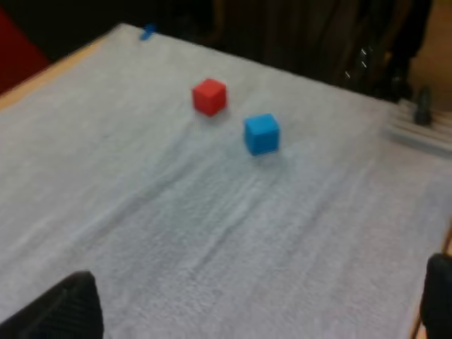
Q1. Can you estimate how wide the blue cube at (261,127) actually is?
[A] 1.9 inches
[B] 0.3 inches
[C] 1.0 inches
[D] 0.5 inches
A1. A

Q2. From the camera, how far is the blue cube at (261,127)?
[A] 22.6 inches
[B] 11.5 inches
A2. A

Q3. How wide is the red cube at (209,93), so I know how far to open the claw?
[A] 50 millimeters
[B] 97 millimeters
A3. A

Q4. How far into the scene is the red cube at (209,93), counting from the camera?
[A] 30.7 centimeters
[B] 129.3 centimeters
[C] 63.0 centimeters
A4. C

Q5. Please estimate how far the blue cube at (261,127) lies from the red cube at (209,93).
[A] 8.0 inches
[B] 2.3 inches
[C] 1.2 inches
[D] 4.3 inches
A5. D

